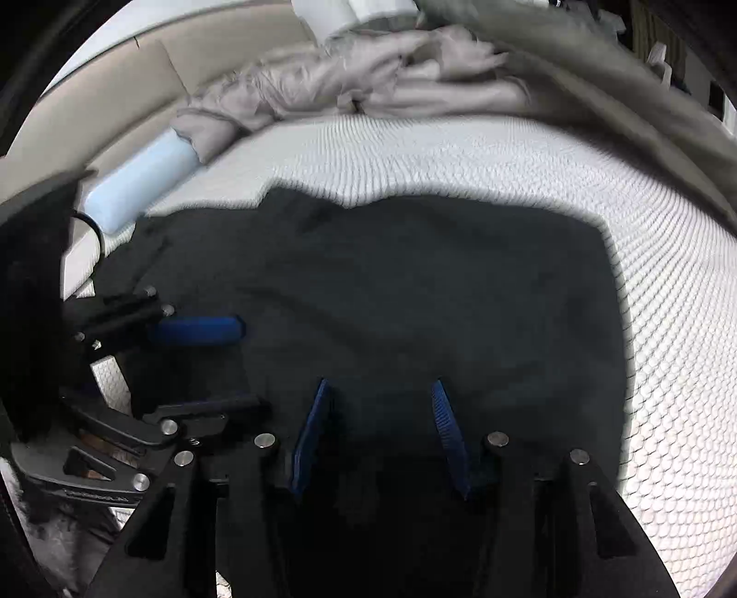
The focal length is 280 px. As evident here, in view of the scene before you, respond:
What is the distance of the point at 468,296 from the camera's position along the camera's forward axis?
0.475ft

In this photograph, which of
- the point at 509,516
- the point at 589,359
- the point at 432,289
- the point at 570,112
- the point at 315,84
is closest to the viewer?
the point at 509,516

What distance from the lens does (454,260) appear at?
16.0cm

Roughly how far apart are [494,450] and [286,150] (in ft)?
1.74

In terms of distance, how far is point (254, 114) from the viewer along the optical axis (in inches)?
22.93

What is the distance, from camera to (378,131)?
1.317 ft

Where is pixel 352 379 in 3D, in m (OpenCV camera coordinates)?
(-0.011, 0.032, 0.129)

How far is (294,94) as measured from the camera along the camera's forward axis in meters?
0.51

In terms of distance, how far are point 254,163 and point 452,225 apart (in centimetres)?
43.6

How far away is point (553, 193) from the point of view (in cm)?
22.2

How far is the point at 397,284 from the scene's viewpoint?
0.16 meters

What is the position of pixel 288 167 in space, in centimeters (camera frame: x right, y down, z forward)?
(-13.2, -21.8, 37.8)

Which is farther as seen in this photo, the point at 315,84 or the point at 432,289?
the point at 315,84

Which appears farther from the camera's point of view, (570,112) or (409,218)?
(570,112)

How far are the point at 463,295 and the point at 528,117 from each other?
0.46 m

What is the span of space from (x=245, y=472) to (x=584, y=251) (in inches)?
8.29

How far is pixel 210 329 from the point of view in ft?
0.47
